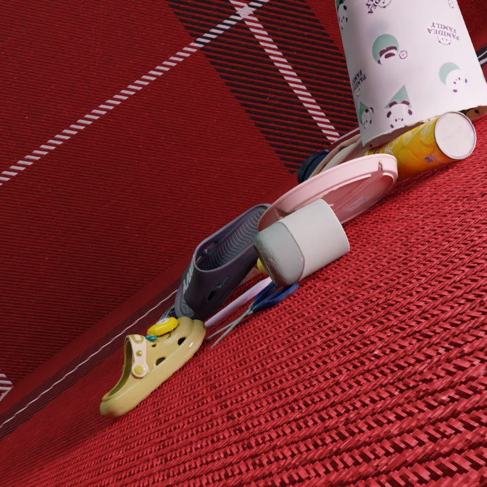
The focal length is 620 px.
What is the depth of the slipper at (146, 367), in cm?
87.8
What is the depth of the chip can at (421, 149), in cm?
95.2
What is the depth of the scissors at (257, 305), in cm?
87.0
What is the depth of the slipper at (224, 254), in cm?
107.5
